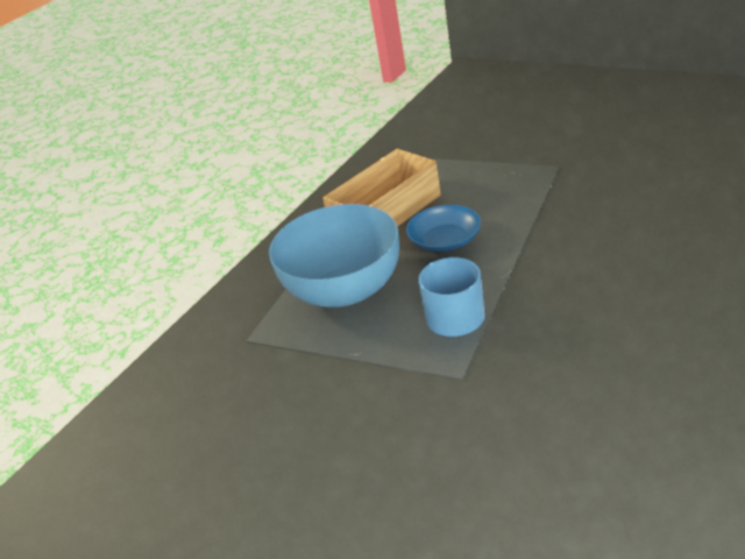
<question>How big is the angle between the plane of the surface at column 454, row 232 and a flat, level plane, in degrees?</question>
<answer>0</answer>
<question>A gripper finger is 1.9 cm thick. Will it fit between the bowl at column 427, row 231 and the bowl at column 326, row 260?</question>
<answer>Yes.</answer>
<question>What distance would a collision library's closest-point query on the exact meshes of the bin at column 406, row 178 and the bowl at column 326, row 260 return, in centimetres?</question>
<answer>0.9</answer>
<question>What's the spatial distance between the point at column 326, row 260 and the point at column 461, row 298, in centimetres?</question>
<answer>23.4</answer>
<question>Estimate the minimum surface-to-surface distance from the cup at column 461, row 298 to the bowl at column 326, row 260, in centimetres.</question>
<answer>4.4</answer>
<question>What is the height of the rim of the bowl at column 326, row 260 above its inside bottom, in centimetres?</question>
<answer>6.9</answer>
